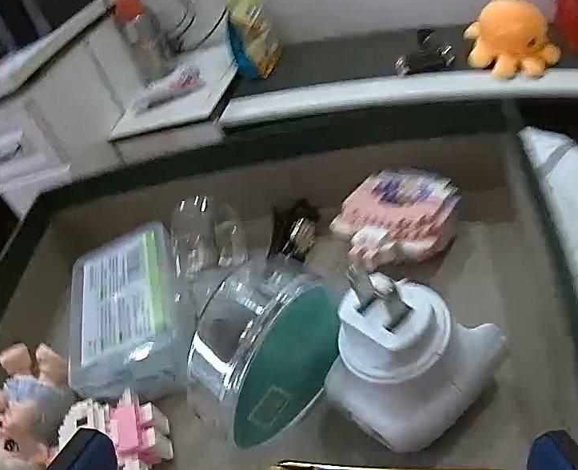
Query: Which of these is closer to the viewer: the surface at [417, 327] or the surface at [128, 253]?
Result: the surface at [417, 327]
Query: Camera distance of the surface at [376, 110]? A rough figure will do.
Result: 231 mm
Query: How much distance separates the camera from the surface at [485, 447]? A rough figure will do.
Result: 156 mm
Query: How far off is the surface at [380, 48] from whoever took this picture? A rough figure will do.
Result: 1114 mm
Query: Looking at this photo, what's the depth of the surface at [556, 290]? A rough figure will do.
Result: 151 mm
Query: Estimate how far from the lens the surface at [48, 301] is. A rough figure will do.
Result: 279 mm
